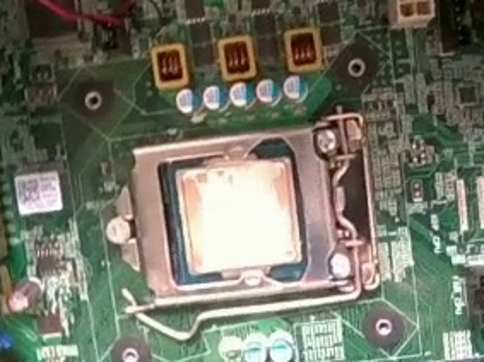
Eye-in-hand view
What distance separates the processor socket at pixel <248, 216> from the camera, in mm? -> Around 189 mm.
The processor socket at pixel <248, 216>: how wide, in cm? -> About 4.6 cm, judging by the image.
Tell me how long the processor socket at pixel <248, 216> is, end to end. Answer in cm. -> Approximately 7.4 cm.
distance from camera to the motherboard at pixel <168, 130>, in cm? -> 19.1 cm from the camera.
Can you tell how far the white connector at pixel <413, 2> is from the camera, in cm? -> Estimated at 17.5 cm.
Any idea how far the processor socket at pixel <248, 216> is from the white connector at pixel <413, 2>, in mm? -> Best guess: 71 mm.
